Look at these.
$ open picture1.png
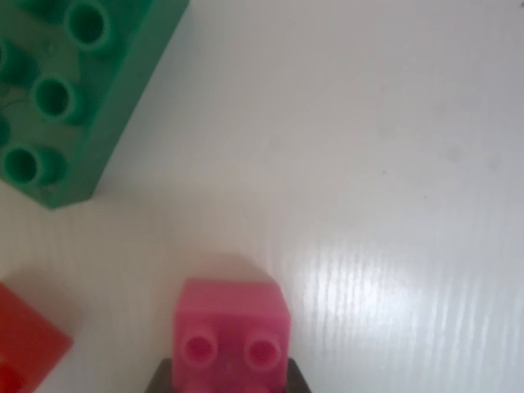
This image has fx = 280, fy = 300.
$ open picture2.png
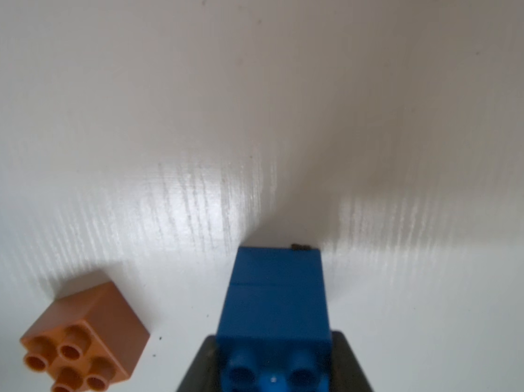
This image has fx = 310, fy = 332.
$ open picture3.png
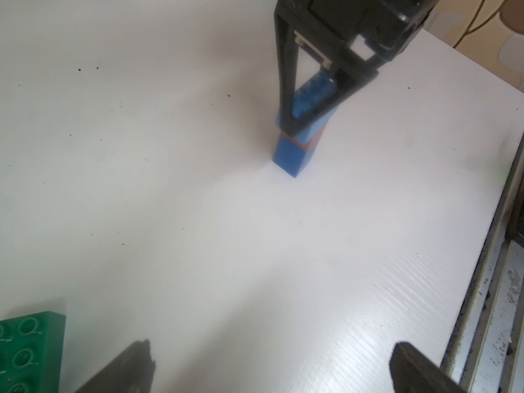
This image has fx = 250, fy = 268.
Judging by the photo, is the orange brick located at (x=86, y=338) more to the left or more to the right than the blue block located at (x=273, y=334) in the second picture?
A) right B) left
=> B)
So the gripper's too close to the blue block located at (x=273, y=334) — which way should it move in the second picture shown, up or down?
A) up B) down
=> B)
